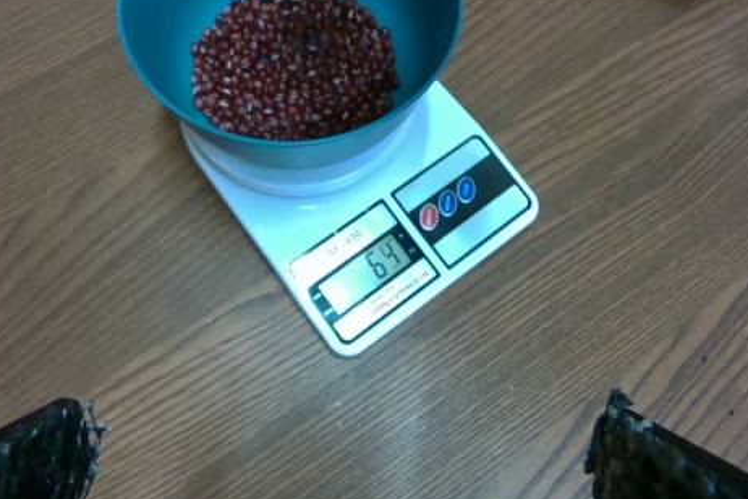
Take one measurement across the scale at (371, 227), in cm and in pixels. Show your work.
Physical size ≈ 15.1 cm
Edge pixels: (259, 249), (457, 102)
Size in pixels = √((457 - 259)² + (249 - 102)²) = 247 px
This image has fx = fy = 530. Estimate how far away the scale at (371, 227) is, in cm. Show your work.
Depth = focal length · physical size / size in pixels = 530 · 15.1 / 247 = 32.4 cm
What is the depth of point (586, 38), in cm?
37.1
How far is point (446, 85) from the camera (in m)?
0.36
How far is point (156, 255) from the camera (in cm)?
31.6
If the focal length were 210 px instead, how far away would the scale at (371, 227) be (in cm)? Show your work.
Depth = focal length · physical size / size in pixels = 210 · 15.1 / 247 = 12.8 cm
